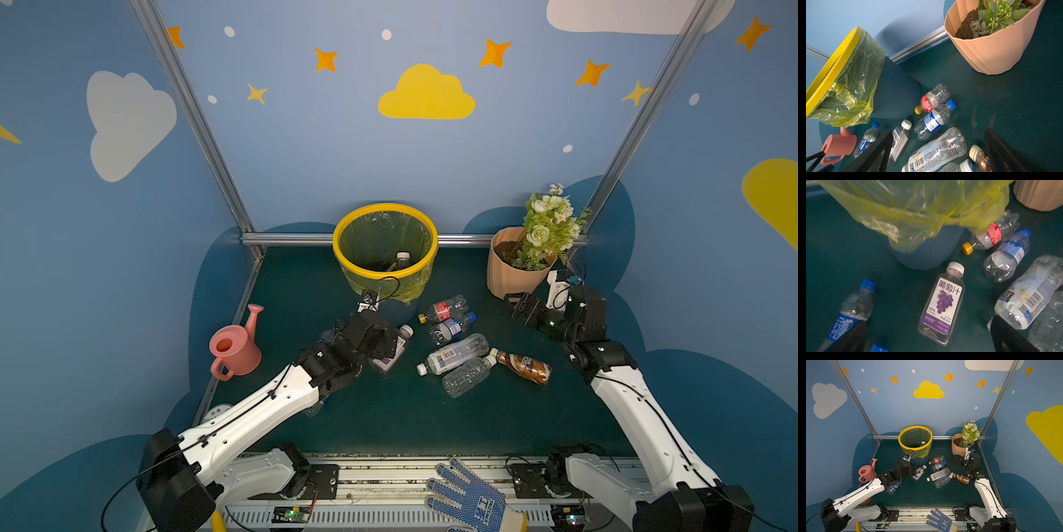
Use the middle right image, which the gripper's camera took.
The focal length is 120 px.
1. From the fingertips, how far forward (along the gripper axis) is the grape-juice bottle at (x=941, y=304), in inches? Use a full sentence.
Ignoring sideways offset, the grape-juice bottle at (x=941, y=304) is ahead of the fingertips along the tool axis by 4.8 inches.
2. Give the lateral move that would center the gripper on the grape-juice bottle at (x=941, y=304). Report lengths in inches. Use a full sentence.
The TCP must translate sideways to align with the grape-juice bottle at (x=941, y=304), by 1.3 inches to the right.
